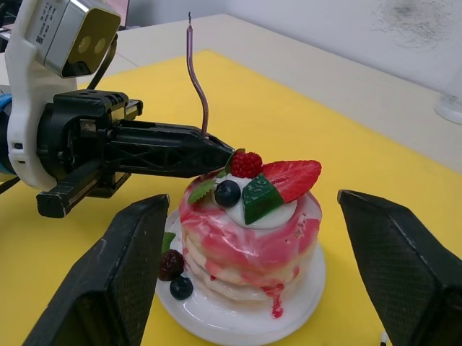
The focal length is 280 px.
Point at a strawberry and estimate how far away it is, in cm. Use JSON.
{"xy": [291, 177], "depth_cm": 15.4}
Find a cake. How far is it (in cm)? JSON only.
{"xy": [248, 231], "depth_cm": 14.4}
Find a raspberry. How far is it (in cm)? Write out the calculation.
Pixel: (247, 165)
Edges: (231, 160), (262, 168)
Size in pixels = sqrt((262 - 231)^2 + (168 - 160)^2) = 32 px
Physical size: about 1.8 cm
Depth = focal length * physical size / size in pixels = 280 * 1.8 / 32 = 15.8 cm
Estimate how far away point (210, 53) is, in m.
0.50
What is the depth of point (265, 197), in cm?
14.2
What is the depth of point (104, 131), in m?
0.15
